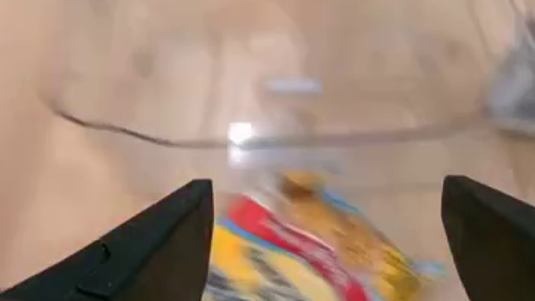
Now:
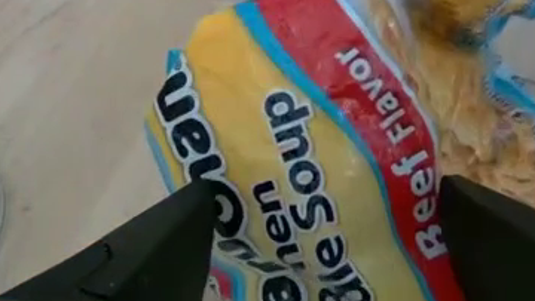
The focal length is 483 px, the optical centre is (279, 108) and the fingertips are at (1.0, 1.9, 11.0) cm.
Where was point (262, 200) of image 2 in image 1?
[257, 293]
